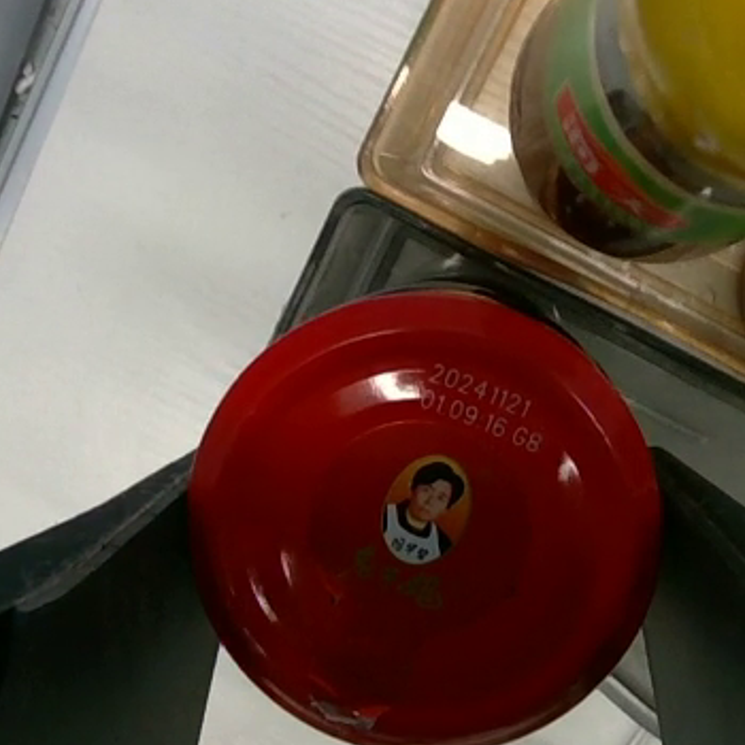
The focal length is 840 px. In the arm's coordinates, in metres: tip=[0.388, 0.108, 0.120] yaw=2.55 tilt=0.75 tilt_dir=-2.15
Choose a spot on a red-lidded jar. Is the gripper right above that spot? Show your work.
Red-lidded jar: at (424, 516)
Going straight down, the gripper lands at: (437, 463)
Offset right in the picture: about 0.000 m
Offset up in the picture: about 0.002 m
Picture right, in the arm's axes = (cos(yaw), sin(yaw)) = (cos(2.55), sin(2.55)) = (-0.830, 0.558)
Picture up, in the arm's axes = (-sin(yaw), cos(yaw)) = (-0.558, -0.830)
Move = offset right * picture right + offset up * picture up = 0.000 * (-0.830, 0.558) + 0.002 * (-0.558, -0.830) = (-0.001, -0.002) m
New position = tip + move = (0.388, 0.108) + (-0.001, -0.002) = (0.387, 0.106) m
Length of the move = sqrt((-0.001)^2 + (-0.002)^2) = 0.002 m
Lined up (within 0.02 m)? 0.002 < 0.02, so yes
